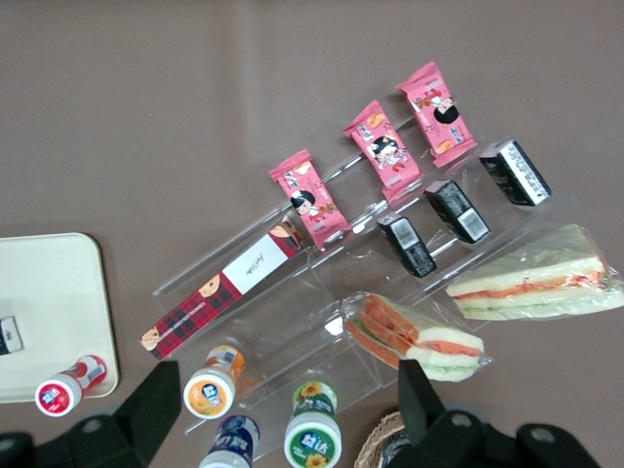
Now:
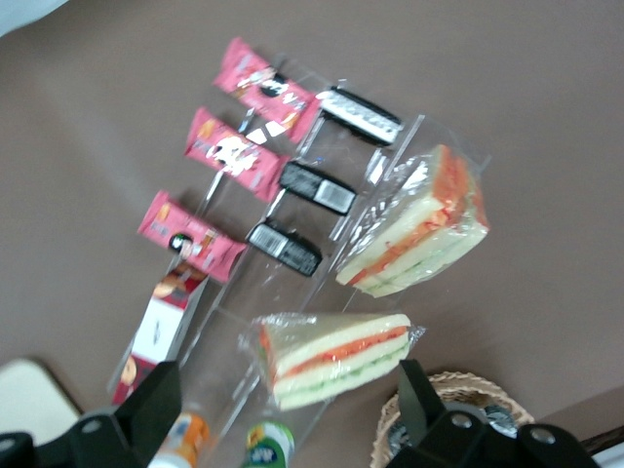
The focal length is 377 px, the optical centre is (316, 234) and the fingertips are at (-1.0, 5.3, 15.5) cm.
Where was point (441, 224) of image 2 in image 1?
[593, 282]
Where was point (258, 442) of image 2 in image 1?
[317, 395]
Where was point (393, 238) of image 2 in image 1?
[536, 276]
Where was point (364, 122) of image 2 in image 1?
[524, 179]
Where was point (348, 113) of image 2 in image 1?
[516, 167]
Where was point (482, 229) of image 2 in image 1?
[621, 300]
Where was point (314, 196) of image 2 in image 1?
[458, 216]
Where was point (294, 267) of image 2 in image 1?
[412, 264]
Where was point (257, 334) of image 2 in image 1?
[362, 305]
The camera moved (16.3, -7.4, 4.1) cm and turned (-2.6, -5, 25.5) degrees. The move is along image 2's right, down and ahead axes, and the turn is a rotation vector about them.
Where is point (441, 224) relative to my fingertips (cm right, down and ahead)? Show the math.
Match in image 1: (593, 282)
Lens distortion: small
Without the rotation = (593, 282) rotated by (2.6, 5, -25.5) degrees = (636, 128)
Shift in x = 636 - 441 = 195 px
Pixels from centre = 636 - 316 = 320 px
Depth = (focal length × move right - pixels from centre × move ahead) / shift = (377 × 16.3 - 320 × 4.1) / 195 = (6145.1 - 1312) / 195 = 4833.1 / 195 = 24.8 cm
Right of the camera = (x - centre x) × depth / focal length = (441 - 316) × 24.8 / 377 = 8.2 cm
Down from the camera = (y - centre y) × depth / focal length = (224 - 234) × 24.8 / 377 = -0.7 cm
Offset = (right, down, depth) - fingertips = (8.2, -0.7, 24.8) - (-1.0, 5.3, 15.5) = (9.2, -6.0, 9.3) cm
If I closed now, would that point be between the fingertips? no
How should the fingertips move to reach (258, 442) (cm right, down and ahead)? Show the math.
Match in image 1: (317, 395)
Lens distortion: small
Without the rotation = (317, 395) rotated by (2.6, 5, -25.5) degrees = (414, 354)
Shift in x = 414 - 258 = 156 px
Pixels from centre = 414 - 316 = 98 px
Depth = (focal length × move right - pixels from centre × move ahead) / shift = (377 × 16.3 - 98 × 4.1) / 156 = (6145.1 - 401.8) / 156 = 5743.3 / 156 = 36.8 cm
Right of the camera ≈ -5.7 cm
Down from the camera ≈ 20.5 cm
Offset = (right, down, depth) - fingertips = (-5.7, 20.5, 36.8) - (-1.0, 5.3, 15.5) = (-4.7, 15.2, 21.3) cm
If I closed now, would that point be between the fingertips? no
